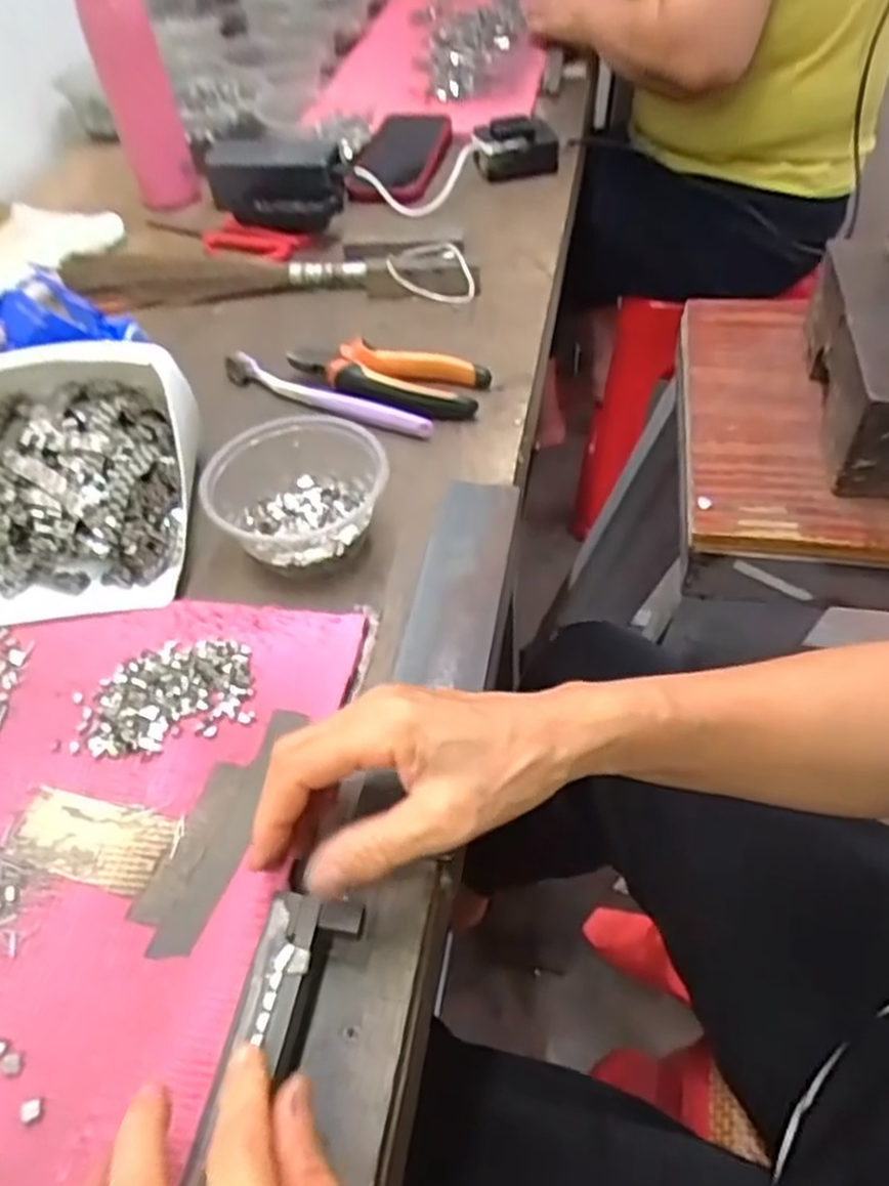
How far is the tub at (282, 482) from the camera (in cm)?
49.1
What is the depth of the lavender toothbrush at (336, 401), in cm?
59.2
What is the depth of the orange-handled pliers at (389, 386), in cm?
59.1
